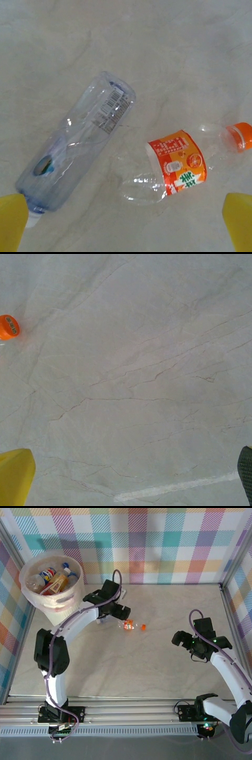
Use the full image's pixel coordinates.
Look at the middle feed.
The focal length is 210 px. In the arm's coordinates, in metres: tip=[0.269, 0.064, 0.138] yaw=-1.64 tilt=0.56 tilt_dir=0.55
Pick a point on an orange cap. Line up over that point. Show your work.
Orange cap: at (7, 326)
Spot straight below the gripper: (178, 413)
Offset right in the picture ~ -0.210 m
Offset up in the picture ~ 0.104 m
Picture right, in the arm's axes = (cos(yaw), sin(yaw)) = (cos(-1.64), sin(-1.64)) = (-0.069, -0.998)
Picture up, in the arm's axes = (-sin(yaw), cos(yaw)) = (0.998, -0.069)
Move = offset right * picture right + offset up * picture up = -0.210 * (-0.069, -0.998) + 0.104 * (0.998, -0.069) = (0.118, 0.202) m
New position = tip + move = (0.269, 0.064) + (0.118, 0.202) = (0.387, 0.266) m
Length of the move = sqrt(0.118**2 + 0.202**2) = 0.234 m
Already lined up (within 0.02 m)? 0.234 >= 0.02, so no
